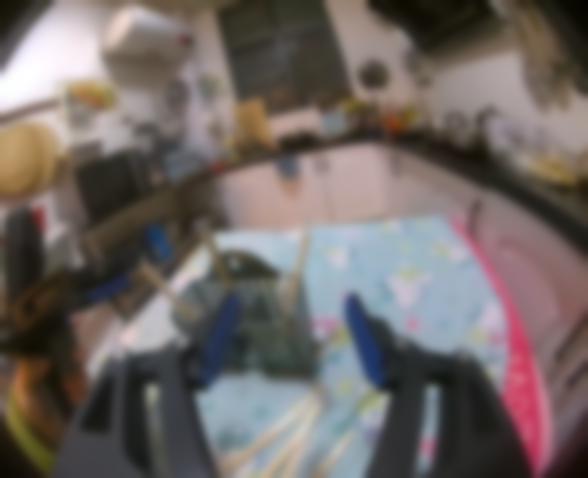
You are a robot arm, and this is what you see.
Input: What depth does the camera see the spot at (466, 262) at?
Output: 14.1 inches
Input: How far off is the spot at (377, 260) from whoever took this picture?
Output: 17.7 inches
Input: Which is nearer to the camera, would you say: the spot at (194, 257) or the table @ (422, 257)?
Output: the table @ (422, 257)
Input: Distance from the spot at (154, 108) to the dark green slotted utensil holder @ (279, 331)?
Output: 79.0 inches
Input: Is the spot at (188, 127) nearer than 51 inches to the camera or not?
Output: no
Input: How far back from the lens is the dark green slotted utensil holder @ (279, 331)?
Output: 9.0 inches
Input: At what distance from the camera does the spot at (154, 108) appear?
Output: 54.0 inches
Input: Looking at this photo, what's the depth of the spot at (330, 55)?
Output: 62.0 inches
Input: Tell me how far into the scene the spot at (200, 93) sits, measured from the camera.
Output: 63.5 inches
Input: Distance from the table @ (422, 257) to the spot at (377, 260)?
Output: 3.9 inches
